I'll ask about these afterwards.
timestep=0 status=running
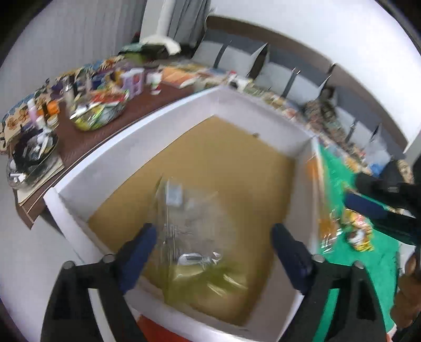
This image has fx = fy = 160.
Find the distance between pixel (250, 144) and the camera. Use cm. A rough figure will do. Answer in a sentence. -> It's roughly 43 cm from the lens.
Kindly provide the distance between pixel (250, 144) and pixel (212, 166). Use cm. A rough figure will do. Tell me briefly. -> Roughly 16 cm.
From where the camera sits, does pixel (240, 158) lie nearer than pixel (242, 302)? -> no
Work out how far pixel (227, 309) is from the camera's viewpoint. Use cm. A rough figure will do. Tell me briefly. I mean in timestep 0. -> About 18 cm.
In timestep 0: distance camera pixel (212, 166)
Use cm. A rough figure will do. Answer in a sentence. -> That's 34 cm.
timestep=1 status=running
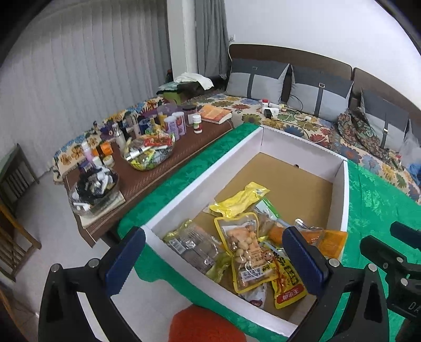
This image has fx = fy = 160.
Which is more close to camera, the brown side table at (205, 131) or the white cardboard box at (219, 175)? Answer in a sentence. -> That's the white cardboard box.
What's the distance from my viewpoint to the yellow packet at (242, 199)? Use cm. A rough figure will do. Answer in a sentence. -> The yellow packet at (242, 199) sits about 40 cm away.
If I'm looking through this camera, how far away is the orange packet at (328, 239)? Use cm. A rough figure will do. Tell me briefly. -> 23 cm, roughly.
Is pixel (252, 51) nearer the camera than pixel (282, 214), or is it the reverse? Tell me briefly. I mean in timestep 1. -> Closer: pixel (282, 214)
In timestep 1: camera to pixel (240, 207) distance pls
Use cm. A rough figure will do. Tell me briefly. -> Approximately 38 cm.
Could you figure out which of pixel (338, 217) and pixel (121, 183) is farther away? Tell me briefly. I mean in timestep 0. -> pixel (338, 217)
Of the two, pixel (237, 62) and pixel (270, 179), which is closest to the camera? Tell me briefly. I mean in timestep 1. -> Pixel (270, 179).
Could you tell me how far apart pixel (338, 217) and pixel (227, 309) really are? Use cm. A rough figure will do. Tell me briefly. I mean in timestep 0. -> approx 39 cm
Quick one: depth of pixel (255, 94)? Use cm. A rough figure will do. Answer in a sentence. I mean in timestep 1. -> The camera is 130 cm from pixel (255, 94).
